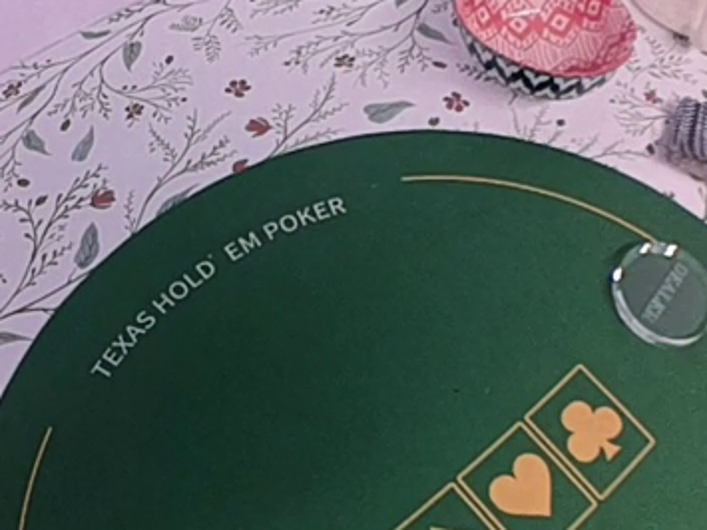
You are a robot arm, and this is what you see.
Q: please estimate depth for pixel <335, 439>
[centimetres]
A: 31.0cm
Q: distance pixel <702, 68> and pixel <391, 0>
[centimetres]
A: 23.8cm
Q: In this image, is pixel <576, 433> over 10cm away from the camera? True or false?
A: true
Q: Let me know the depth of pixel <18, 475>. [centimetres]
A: 29.7cm
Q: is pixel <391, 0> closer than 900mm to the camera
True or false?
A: true
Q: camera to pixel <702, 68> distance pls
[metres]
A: 0.452m
